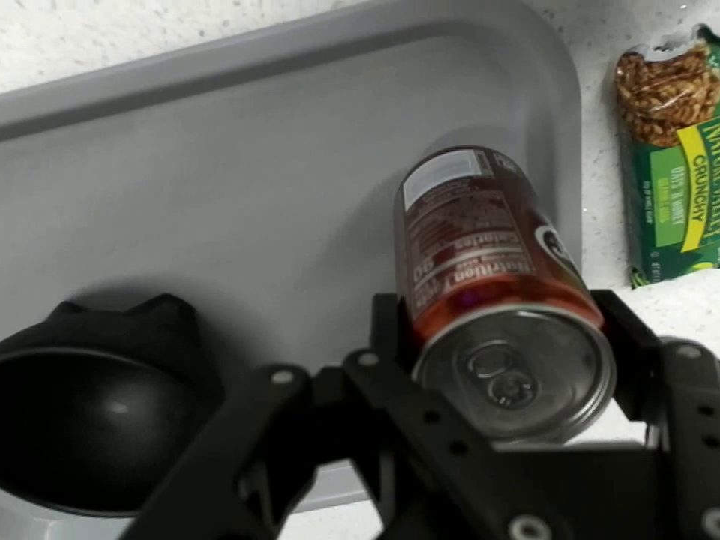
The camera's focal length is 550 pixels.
estimated depth of the red can seen at (467, 233) ... 155 millimetres
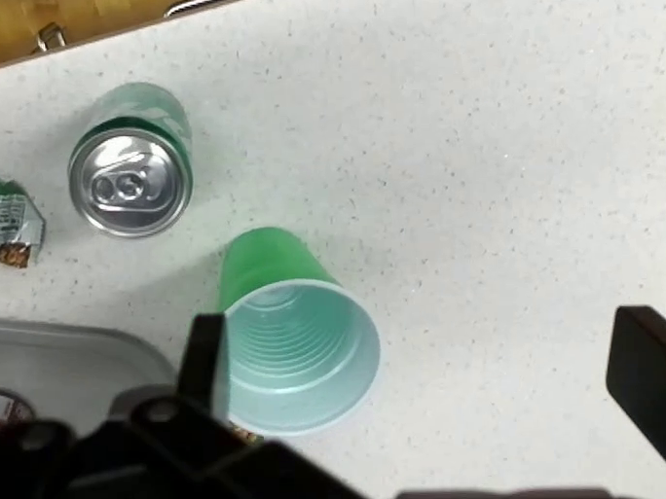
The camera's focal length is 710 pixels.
estimated depth of the green cup seen at (300, 355) ... 421 millimetres
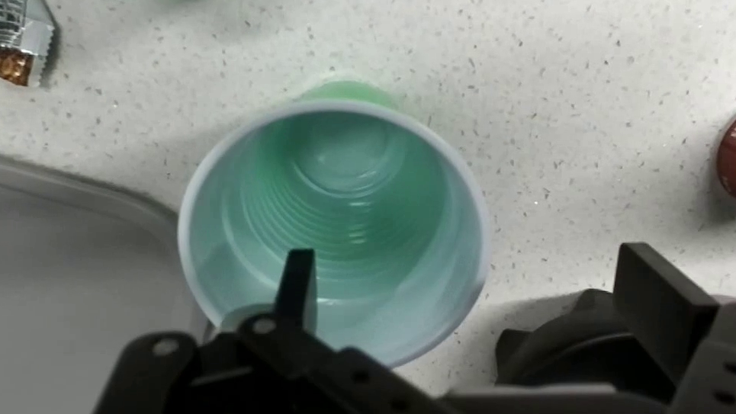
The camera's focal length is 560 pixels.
estimated depth of the surface at (126, 287) ... 304 millimetres
